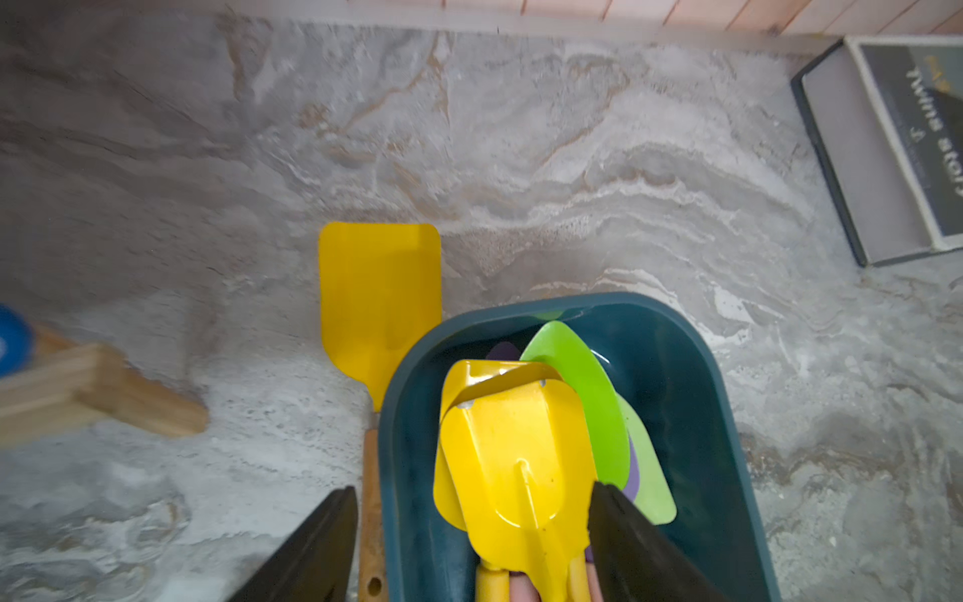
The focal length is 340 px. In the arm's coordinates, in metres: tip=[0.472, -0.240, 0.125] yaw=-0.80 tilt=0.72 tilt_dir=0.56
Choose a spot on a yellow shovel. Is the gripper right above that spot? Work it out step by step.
Yellow shovel: at (516, 459)
Spot straight below the gripper: (452, 463)
Error right in the picture ≈ 0.028 m
Error up in the picture ≈ 0.001 m
Picture right, in the arm's axes = (cos(yaw), sin(yaw)) = (cos(-0.80), sin(-0.80)) = (0.697, -0.717)
Picture up, in the arm's axes = (-sin(yaw), cos(yaw)) = (0.717, 0.697)
Move = error right × picture right + error up × picture up = 0.028 × (0.697, -0.717) + 0.001 × (0.717, 0.697) = (0.020, -0.019) m
Goal = tip + move = (0.472, -0.240) + (0.020, -0.019) = (0.492, -0.259) m
Length of the move = √(0.020² + (-0.019)²) = 0.028 m
Lined up (within 0.02 m)? 0.028 ≥ 0.02, so no
